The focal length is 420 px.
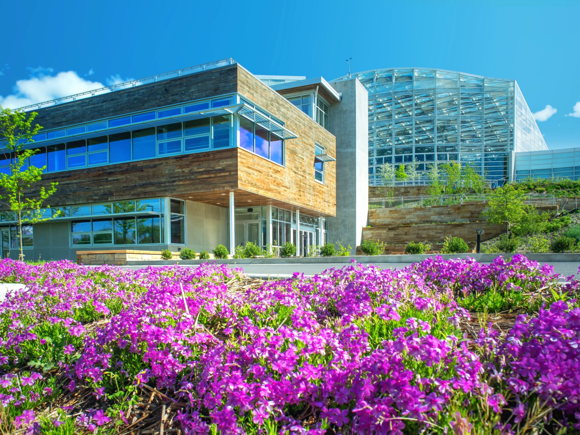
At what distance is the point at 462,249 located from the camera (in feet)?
61.2

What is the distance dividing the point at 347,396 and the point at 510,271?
3.01 meters

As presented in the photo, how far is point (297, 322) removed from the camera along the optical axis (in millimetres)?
2941

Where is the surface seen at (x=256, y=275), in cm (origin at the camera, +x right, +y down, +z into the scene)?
(-58, 101, 726)

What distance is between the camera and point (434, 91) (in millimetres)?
55156

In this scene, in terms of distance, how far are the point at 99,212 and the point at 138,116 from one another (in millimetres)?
5665

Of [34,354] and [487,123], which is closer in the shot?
[34,354]

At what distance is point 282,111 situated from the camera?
2271cm

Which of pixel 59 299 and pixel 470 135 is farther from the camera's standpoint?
pixel 470 135

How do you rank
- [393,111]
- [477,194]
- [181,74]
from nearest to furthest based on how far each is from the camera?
1. [181,74]
2. [477,194]
3. [393,111]

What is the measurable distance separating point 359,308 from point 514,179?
64.3 meters

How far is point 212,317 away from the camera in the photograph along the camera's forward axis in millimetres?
3842

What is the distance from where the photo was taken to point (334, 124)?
31925 millimetres

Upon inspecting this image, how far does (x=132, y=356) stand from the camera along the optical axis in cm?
311

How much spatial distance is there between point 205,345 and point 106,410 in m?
0.75

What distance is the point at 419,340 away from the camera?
6.77ft

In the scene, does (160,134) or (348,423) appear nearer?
(348,423)

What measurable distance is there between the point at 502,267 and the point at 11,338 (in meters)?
4.83

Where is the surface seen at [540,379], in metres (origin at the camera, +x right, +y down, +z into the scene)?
(1.10, 0.71, 1.82)

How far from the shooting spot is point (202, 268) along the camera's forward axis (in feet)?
20.8

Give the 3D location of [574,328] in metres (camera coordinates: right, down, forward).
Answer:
(1.43, 0.56, 2.08)

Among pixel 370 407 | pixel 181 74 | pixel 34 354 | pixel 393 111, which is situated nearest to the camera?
pixel 370 407

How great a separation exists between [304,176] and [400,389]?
23.3 m
